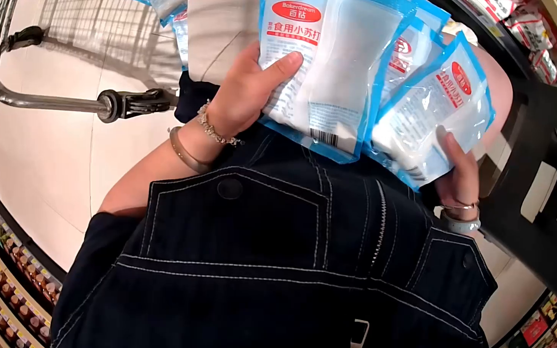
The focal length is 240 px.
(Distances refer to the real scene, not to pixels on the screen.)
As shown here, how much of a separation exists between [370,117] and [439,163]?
0.379 ft

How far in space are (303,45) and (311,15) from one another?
1.28 inches

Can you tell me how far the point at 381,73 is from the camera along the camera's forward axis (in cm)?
19.9

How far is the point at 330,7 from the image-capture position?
0.150m

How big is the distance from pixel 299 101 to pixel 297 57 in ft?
0.140

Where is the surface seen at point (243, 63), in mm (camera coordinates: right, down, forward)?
(-33, -106, 206)

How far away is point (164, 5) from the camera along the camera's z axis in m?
0.336

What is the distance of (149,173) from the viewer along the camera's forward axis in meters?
0.226

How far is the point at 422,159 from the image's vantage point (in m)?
0.245

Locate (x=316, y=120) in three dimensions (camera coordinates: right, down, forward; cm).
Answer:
(3.8, -5.2, 22.3)

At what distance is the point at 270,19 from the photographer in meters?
0.180

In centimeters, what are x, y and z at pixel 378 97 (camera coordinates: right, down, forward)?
(10.3, -7.7, 21.8)

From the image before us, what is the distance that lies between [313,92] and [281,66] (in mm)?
40

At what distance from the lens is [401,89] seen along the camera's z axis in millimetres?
216

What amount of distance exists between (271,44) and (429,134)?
0.206 meters

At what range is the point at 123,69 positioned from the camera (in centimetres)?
46.4

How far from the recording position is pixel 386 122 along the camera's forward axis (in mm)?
234
